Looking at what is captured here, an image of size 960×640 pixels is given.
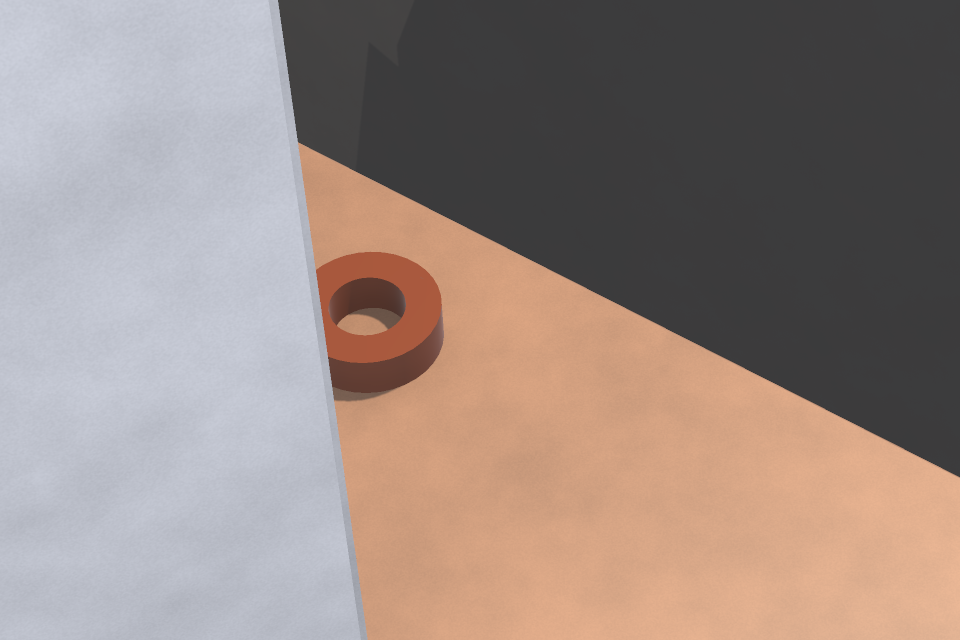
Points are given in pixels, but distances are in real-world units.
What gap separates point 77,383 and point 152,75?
3.51 inches

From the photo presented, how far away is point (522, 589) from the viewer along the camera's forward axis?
79.8 centimetres

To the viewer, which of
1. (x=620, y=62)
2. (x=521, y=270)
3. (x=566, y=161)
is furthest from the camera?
(x=566, y=161)

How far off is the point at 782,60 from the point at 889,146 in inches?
3.14

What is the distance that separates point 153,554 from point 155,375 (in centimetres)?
6.7

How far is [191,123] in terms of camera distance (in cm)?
44.7

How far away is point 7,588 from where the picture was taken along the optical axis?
1.744 feet

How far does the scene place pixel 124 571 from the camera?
545mm

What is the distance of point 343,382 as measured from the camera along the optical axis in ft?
2.83

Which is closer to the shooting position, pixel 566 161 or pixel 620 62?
pixel 620 62

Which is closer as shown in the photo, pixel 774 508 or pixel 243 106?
pixel 243 106

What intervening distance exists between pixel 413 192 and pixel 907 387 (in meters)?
0.41

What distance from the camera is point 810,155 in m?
1.27

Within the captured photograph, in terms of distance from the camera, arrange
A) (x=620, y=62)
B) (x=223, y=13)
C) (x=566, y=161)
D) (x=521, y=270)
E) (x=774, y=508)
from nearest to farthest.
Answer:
1. (x=223, y=13)
2. (x=774, y=508)
3. (x=521, y=270)
4. (x=620, y=62)
5. (x=566, y=161)

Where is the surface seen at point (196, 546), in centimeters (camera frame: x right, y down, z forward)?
(-7.4, 5.9, 54.9)

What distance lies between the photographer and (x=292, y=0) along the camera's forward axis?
1.50m

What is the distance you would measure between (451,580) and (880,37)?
1.664 ft

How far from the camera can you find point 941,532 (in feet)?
2.65

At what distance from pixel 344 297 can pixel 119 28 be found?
465 mm

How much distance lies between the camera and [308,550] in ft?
1.87

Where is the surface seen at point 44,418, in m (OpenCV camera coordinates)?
(-0.102, 0.023, 0.493)

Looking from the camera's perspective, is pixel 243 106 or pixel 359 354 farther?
pixel 359 354

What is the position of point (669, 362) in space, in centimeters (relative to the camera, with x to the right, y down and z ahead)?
(7.8, 1.8, 86.9)
